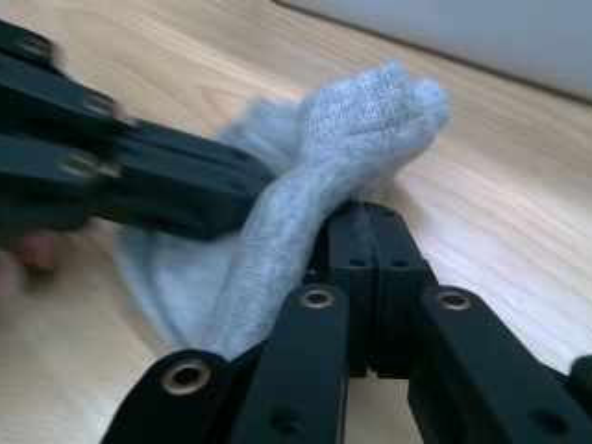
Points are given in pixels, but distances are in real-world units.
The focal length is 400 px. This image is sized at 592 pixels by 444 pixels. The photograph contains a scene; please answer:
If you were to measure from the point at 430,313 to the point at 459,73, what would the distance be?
0.426 feet

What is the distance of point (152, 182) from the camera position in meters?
0.101

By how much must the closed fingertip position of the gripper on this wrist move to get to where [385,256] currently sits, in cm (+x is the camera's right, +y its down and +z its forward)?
(0.0, 0.0, -3.6)

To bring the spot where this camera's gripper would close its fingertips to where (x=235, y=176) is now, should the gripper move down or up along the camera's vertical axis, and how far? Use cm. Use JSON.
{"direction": "up", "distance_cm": 1.7}

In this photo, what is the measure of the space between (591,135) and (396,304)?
0.113 meters

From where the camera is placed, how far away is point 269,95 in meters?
0.171

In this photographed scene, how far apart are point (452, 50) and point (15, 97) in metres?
0.147

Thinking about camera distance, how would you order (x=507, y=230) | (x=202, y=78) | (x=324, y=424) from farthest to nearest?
(x=202, y=78)
(x=507, y=230)
(x=324, y=424)

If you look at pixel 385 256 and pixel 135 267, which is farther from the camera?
pixel 135 267

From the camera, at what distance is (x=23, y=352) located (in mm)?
128

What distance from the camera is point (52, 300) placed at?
13.5cm

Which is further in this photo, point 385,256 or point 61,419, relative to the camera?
point 61,419

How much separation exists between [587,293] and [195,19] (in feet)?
0.692

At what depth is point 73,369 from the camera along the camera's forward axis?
122mm

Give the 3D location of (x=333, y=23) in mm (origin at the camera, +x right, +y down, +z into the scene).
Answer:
(18, -95, 190)

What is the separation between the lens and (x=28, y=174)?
0.084 m

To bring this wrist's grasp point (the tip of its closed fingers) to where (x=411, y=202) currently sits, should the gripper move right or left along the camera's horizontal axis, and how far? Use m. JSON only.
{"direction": "right", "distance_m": 0.021}

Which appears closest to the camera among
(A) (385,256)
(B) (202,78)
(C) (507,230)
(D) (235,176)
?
(A) (385,256)

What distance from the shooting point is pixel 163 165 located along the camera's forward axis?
3.96 inches

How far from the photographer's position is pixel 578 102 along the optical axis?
0.462 ft

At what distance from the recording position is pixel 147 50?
0.668 feet

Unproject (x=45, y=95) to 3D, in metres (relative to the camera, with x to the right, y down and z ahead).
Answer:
(-0.060, -0.031, 0.101)

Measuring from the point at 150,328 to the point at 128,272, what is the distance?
1.9 cm

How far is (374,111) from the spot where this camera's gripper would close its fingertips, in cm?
4.1

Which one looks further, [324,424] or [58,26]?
[58,26]

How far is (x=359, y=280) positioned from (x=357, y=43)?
14.1 centimetres

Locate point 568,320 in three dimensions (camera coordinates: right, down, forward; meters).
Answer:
(0.074, 0.027, 0.103)
